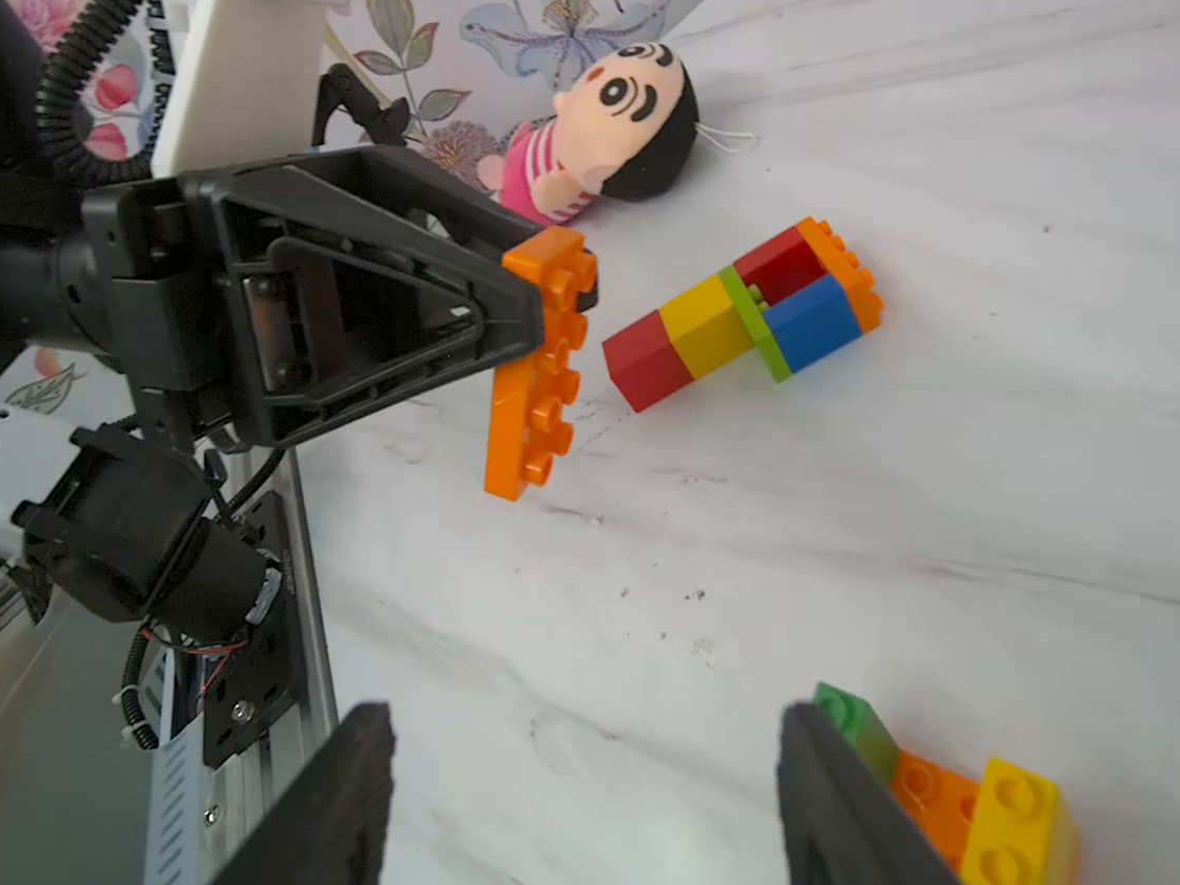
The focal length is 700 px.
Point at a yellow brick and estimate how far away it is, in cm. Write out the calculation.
Position in the image: (706, 327)
Edge pixels: (687, 292), (726, 364)
Size in the image = √((726 - 687)² + (364 - 292)²) = 82 px
Real size ≈ 4.2 cm
Distance from the camera = focal length · real size / size in the image = 700 · 4.2 / 82 = 35.9 cm
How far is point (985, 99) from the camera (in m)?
0.413
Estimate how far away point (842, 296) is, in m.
0.334
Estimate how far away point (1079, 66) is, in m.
0.388
